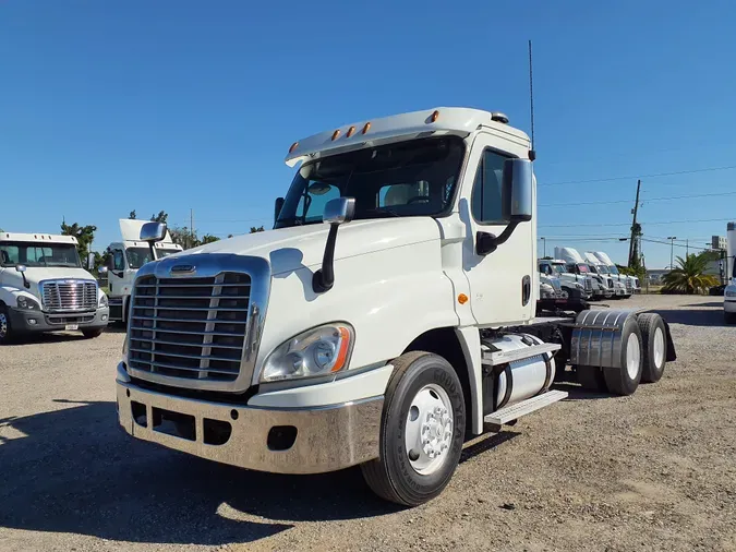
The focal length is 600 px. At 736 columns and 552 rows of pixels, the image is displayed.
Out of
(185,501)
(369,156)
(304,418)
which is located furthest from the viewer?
(369,156)

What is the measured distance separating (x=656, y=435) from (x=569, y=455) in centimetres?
117

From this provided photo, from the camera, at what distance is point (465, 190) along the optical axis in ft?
15.5

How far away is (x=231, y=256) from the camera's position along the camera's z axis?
3.70 m

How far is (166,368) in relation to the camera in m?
3.93

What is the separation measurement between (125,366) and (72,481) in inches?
44.9

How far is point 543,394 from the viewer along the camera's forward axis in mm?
5781

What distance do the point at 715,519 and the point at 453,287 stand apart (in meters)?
2.22

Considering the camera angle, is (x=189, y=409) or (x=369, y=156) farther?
(x=369, y=156)

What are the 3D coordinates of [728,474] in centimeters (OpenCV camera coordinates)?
(276, 151, 458)

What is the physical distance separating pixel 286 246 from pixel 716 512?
3.27 meters

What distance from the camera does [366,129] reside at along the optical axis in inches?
200

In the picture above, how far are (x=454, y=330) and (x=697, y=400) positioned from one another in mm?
4356

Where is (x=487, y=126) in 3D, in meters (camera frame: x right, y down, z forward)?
(1.01, -1.26, 5.05)

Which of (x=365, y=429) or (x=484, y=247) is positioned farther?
(x=484, y=247)

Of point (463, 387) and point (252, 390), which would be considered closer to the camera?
point (252, 390)

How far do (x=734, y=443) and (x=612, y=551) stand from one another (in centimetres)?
277

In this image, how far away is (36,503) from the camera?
426 cm

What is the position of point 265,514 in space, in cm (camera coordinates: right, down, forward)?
(-68, 158, 397)

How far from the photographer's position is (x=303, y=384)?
3.44 meters

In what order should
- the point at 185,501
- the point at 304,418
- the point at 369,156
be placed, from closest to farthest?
the point at 304,418 < the point at 185,501 < the point at 369,156

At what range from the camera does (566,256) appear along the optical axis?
113 ft

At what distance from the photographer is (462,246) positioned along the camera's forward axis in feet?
15.3
